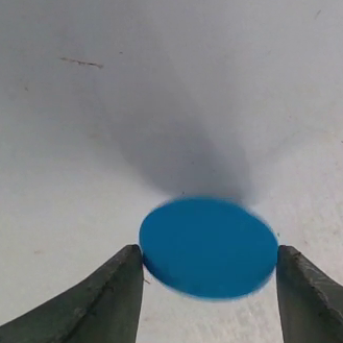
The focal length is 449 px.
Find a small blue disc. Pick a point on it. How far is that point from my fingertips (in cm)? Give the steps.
Where the fingertips would meet: at (208, 253), depth ~ 14.9 cm
Small blue disc: at (209, 246), depth ~ 15.5 cm
Forward = object depth - fingertip depth = 15.5 - 14.9 = 0.6 cm
Right of the fingertips ~ 0.0 cm
Down from the fingertips ~ -0.2 cm
Distance = sqrt(forward**2 + right**2 + down**2) = sqrt(0.6**2 + 0.0**2 + (-0.2)**2) = 0.6 cm
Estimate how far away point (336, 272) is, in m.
0.192
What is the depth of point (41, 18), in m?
0.159
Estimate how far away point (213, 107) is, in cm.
17.0
